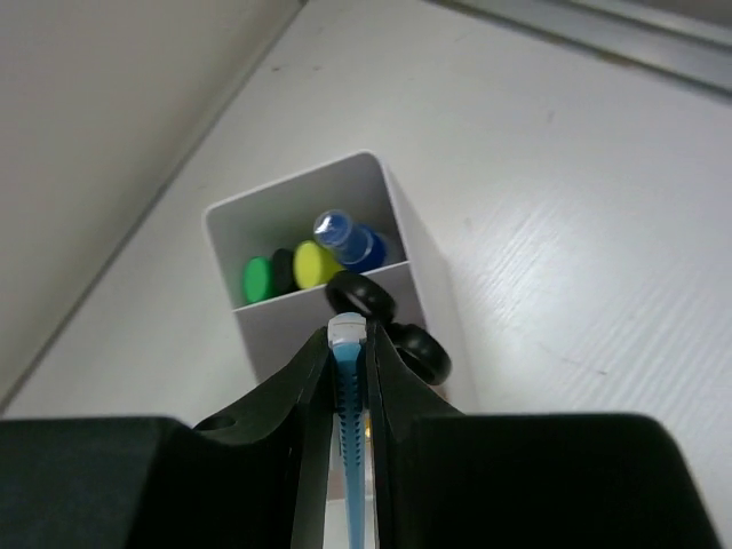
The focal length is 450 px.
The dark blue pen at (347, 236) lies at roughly 194 millimetres from the camera.
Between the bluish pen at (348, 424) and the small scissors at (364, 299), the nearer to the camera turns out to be the bluish pen.
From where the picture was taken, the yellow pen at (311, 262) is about 220 millimetres away.
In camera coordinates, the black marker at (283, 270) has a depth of 228 millimetres.
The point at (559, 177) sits 299 millimetres from the camera.
